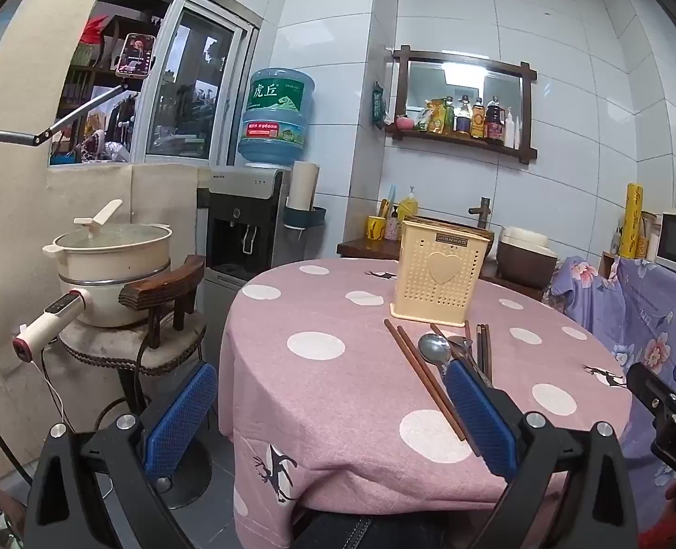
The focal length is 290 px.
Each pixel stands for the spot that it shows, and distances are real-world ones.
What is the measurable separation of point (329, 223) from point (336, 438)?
1.009 metres

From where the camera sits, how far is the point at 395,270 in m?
0.787

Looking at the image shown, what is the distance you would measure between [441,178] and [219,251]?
1087mm

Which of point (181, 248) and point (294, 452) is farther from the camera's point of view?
point (181, 248)

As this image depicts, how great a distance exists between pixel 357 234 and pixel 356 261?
0.481m

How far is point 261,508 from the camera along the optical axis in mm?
268

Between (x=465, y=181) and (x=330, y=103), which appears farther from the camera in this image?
(x=465, y=181)

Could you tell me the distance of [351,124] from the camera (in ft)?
3.367

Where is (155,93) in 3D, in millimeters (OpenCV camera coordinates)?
(-614, -624, 676)

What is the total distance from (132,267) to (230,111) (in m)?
0.927

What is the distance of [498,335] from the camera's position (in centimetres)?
43.0

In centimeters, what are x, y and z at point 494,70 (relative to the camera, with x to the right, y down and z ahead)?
(82.2, -106.1, 103.0)

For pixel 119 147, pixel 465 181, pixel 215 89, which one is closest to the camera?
pixel 119 147

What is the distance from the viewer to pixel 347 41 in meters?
0.933

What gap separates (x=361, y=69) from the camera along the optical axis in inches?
37.37

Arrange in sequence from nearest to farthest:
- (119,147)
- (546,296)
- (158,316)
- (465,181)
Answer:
(158,316)
(119,147)
(546,296)
(465,181)

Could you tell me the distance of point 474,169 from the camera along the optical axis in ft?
4.023

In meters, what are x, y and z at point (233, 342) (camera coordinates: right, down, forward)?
(-0.129, 0.084, 0.329)

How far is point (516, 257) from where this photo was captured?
32.27 inches

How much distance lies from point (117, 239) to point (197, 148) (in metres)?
0.658

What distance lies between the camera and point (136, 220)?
75.4 centimetres

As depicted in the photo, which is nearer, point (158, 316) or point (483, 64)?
point (158, 316)

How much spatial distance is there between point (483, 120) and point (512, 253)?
0.706 meters
